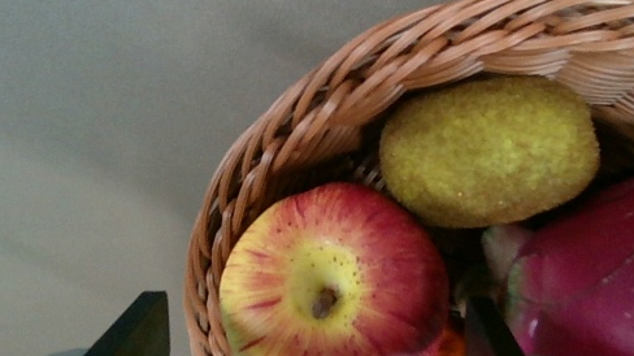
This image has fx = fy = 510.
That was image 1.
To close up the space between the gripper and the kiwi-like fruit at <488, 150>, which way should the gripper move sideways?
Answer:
right
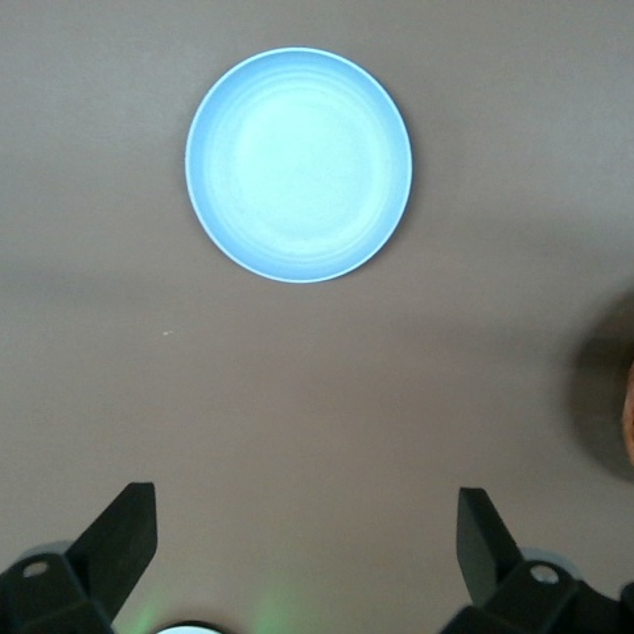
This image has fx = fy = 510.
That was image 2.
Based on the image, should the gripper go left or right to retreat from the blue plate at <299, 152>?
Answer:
right
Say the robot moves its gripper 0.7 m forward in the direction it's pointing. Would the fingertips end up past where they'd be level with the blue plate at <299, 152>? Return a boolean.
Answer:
true
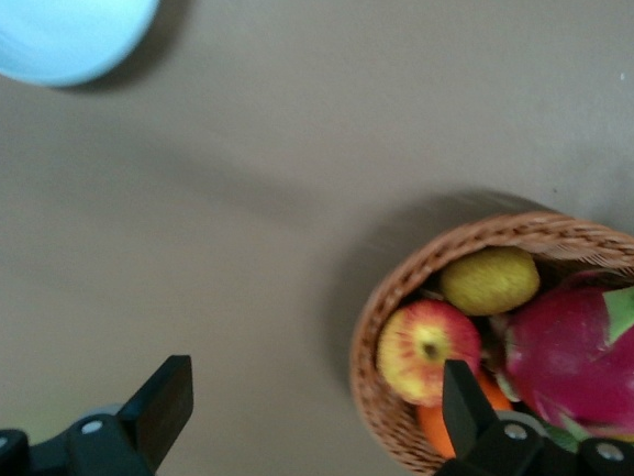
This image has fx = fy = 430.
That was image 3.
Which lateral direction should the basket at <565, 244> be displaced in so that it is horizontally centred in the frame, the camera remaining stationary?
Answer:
left
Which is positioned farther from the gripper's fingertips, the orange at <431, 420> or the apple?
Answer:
orange
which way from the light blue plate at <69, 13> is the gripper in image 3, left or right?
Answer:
right
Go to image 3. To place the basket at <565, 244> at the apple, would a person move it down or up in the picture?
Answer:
down
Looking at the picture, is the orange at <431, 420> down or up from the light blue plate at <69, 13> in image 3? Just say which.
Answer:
down
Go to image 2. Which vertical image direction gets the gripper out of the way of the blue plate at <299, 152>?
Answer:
down
